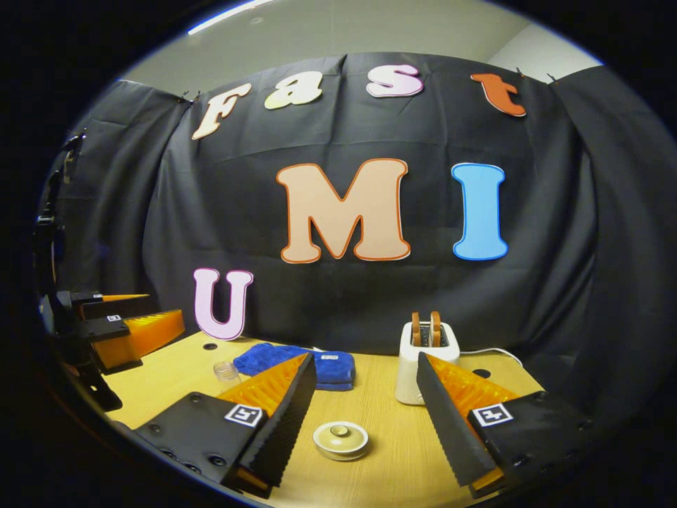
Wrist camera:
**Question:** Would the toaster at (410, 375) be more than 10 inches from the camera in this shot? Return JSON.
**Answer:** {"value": true}

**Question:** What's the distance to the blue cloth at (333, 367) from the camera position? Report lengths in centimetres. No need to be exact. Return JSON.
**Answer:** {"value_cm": 53}

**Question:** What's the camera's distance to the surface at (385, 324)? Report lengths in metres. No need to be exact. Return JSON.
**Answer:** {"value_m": 0.66}

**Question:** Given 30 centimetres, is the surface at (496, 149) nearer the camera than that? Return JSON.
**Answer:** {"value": false}

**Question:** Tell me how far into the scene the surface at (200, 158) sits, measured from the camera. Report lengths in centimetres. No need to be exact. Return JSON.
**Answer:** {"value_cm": 83}

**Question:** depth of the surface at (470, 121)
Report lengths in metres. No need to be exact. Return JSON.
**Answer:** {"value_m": 0.53}

